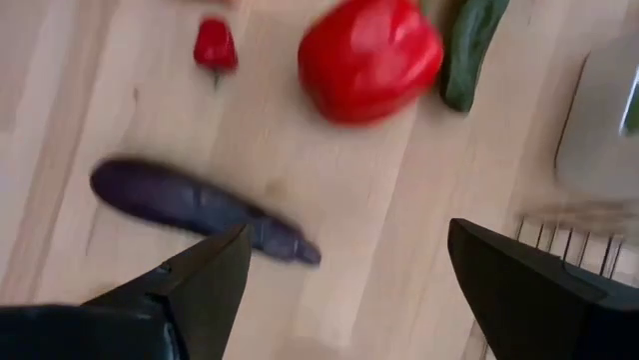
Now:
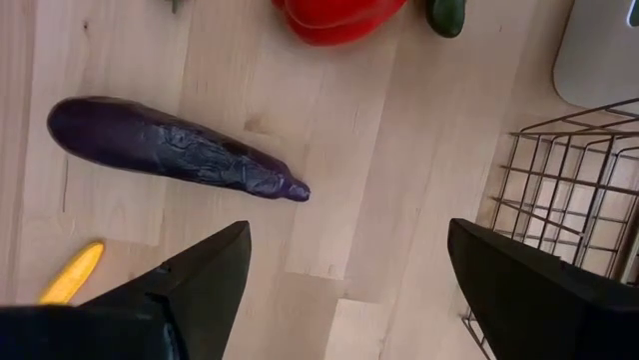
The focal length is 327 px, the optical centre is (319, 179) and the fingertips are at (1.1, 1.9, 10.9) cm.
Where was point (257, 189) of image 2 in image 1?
[273, 251]
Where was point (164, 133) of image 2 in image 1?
[192, 193]
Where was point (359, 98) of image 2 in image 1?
[374, 169]
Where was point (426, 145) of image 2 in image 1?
[436, 216]
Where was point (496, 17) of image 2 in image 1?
[503, 106]
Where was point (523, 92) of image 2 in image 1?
[528, 177]
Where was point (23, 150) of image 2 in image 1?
[60, 196]
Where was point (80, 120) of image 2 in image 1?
[119, 177]
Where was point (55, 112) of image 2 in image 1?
[98, 167]
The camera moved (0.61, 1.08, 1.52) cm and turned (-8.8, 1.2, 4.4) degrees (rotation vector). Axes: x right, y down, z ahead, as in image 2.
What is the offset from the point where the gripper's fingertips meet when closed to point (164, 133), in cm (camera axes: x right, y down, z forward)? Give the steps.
Same point in image 1: (192, 193)
Lens distortion: small
Without the rotation = (192, 193) rotated by (8.8, -1.2, -4.4) degrees = (183, 153)
Parallax in y = 153 - 133 = 20 px
Pixels from centre = 153 - 179 = -26 px
Depth = (focal length * move down - pixels from centre * move ahead) / parallax = (327 * 1.08 - (-26) * 1.52) / 20 = (353.16 - (-39.52)) / 20 = 392.68 / 20 = 19.6 cm
Right of the camera = (x - centre x) * depth / focal length = (164 - 319) * 19.6 / 327 = -9.3 cm
Down from the camera = (y - centre y) * depth / focal length = (133 - 179) * 19.6 / 327 = -2.8 cm
Offset = (right, down, depth) - fingertips = (-9.3, -2.8, 19.6) - (1.1, 1.9, 10.9) = (-10.4, -4.7, 8.7) cm
Is that point where the fingertips would close? no
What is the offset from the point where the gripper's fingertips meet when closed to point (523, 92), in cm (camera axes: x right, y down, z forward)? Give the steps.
Same point in image 1: (528, 177)
Lens distortion: small
Without the rotation = (528, 177) rotated by (8.8, -1.2, -4.4) degrees = (519, 111)
Parallax in y = 111 - 92 = 19 px
Pixels from centre = 111 - 179 = -68 px
Depth = (focal length * move down - pixels from centre * move ahead) / parallax = (327 * 1.08 - (-68) * 1.52) / 19 = (353.16 - (-103.36)) / 19 = 456.52 / 19 = 24.0 cm
Right of the camera ~ 15.2 cm
Down from the camera ~ -6.4 cm
Offset = (right, down, depth) - fingertips = (15.2, -6.4, 24.0) - (1.1, 1.9, 10.9) = (14.1, -8.3, 13.1) cm
Is that point where the fingertips would close? no
